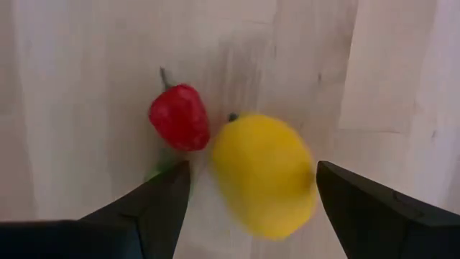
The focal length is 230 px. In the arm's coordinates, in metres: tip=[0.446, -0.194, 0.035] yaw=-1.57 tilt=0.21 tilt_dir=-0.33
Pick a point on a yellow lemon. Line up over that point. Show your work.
Yellow lemon: pixel (265, 175)
Spot straight below the gripper: (253, 170)
Offset right in the image ≈ 0.005 m
Offset up in the image ≈ -0.001 m
Image right, in the arm's axes = (cos(yaw), sin(yaw)) = (cos(-1.57), sin(-1.57)) = (0.001, -1.000)
Image up, in the arm's axes = (-sin(yaw), cos(yaw)) = (1.000, 0.001)
Move = offset right * image right + offset up * image up = 0.005 * (0.001, -1.000) + (-0.001) * (1.000, 0.001) = (-0.001, -0.005) m
Target = tip + move = (0.446, -0.194) + (-0.001, -0.005) = (0.445, -0.199) m
Distance to move = sqrt((-0.001)^2 + (-0.005)^2) = 0.005 m
Lined up before the move (within 0.02 m)? 0.005 < 0.02, so yes
